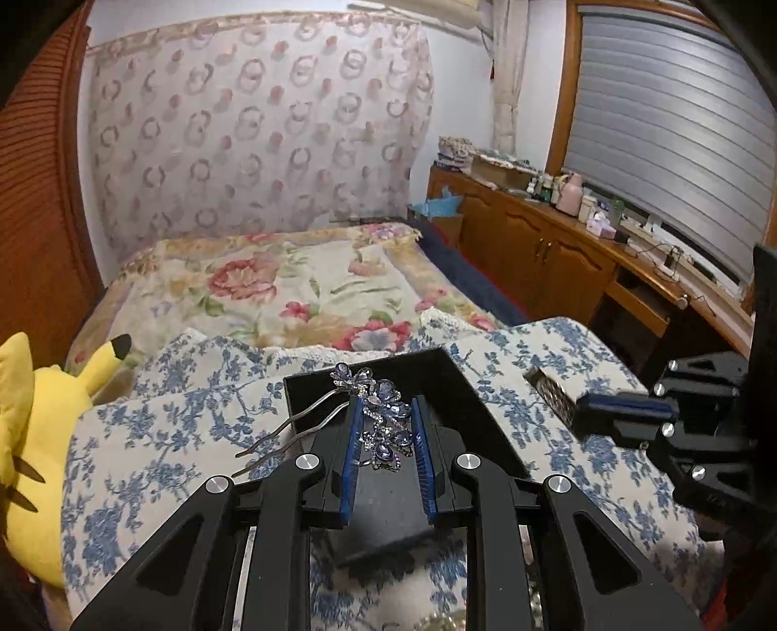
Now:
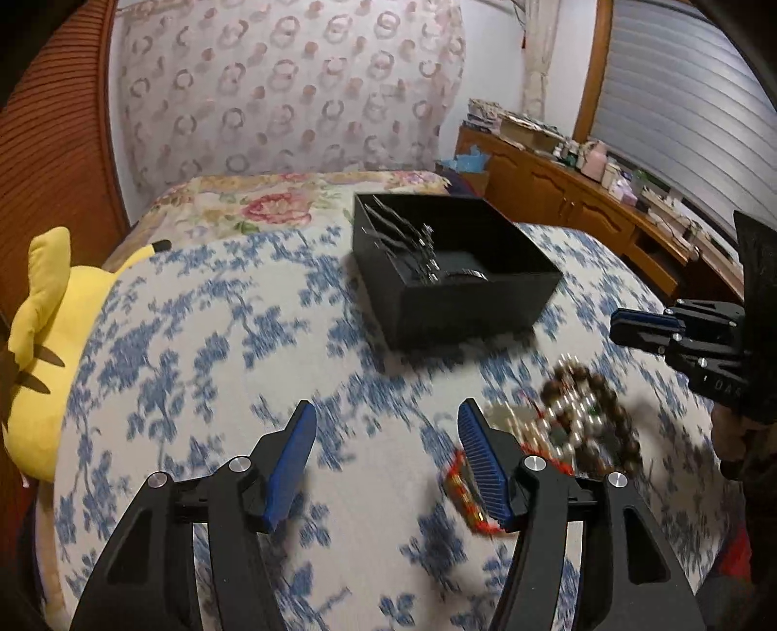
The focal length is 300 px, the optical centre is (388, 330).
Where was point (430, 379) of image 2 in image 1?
[378, 590]
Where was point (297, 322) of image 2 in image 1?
hidden
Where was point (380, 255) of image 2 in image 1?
hidden
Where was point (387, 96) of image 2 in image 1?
[355, 140]
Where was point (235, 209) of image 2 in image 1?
[200, 280]
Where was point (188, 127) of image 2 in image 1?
[157, 179]
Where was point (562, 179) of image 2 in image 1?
[537, 218]
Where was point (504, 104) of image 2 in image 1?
[475, 139]
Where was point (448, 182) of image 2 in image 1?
[419, 235]
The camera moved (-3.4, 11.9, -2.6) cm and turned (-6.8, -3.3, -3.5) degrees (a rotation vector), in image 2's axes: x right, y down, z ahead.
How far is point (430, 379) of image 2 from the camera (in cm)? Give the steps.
In image 1: (378, 590)
Lens distortion: too large to triangulate
Depth ≈ 18.4 cm
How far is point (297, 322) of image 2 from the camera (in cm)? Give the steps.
In image 1: hidden, so can't triangulate
Depth ≈ 20.3 cm
